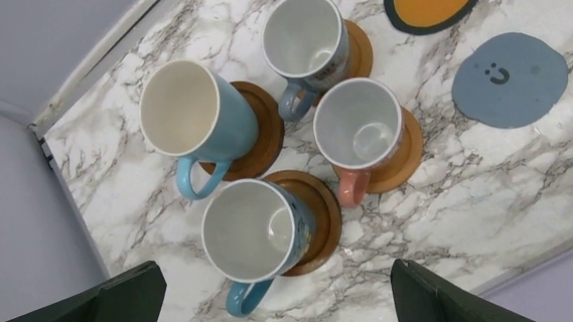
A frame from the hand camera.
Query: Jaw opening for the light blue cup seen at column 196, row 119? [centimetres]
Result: ~10.7 cm
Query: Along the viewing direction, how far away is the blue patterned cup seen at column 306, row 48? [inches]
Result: ~14.8 in
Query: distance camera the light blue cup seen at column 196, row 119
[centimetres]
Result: ~37.3 cm
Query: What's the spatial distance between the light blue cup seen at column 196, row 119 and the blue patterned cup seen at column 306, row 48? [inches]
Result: ~4.9 in
